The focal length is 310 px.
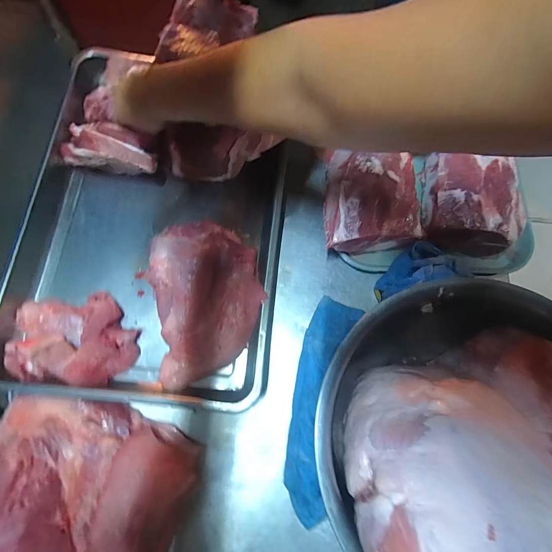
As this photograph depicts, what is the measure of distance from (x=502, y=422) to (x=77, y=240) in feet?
2.097

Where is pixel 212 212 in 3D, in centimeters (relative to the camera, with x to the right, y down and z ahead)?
(-11.2, -11.1, 56.3)

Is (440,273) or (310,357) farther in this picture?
(310,357)

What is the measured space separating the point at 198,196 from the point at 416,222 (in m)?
0.370

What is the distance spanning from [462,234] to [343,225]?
19.2 cm

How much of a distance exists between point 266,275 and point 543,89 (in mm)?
352

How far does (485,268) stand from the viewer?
507 millimetres

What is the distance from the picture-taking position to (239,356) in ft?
1.541

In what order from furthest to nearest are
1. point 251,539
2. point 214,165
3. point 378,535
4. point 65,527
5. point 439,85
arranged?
point 214,165, point 251,539, point 65,527, point 378,535, point 439,85

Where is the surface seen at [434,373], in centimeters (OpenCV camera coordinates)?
(20.1, 12.6, 37.4)

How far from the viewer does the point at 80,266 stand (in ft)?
1.703

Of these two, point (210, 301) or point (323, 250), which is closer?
point (210, 301)

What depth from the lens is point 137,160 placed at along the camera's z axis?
503mm

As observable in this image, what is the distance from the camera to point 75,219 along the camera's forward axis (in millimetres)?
533

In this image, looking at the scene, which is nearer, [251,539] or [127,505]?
[127,505]

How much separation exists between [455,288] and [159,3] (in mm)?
1113

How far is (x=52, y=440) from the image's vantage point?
37.8 centimetres

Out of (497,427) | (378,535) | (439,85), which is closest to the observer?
(439,85)

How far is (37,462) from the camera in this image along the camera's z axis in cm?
36.4

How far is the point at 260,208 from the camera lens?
1.820 ft

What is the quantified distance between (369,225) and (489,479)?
1.080 ft

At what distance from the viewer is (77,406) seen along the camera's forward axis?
0.404m

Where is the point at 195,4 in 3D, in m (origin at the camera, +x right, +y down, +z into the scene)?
(-0.112, -0.382, 0.472)
